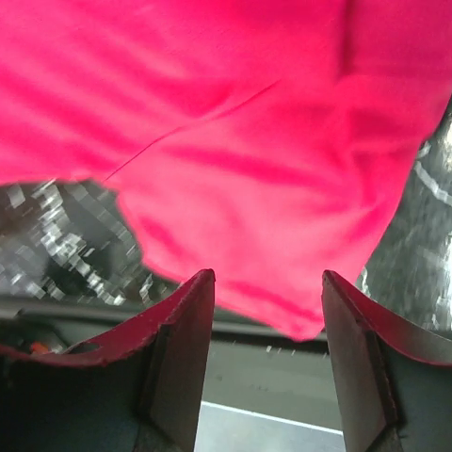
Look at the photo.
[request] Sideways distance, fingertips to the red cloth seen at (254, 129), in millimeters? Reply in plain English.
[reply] The side offset from the fingertips to the red cloth works out to 6mm to the left.
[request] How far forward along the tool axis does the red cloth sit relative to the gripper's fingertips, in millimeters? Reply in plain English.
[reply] Only counting the approach direction, the red cloth is forward of the fingertip plane by 74mm.
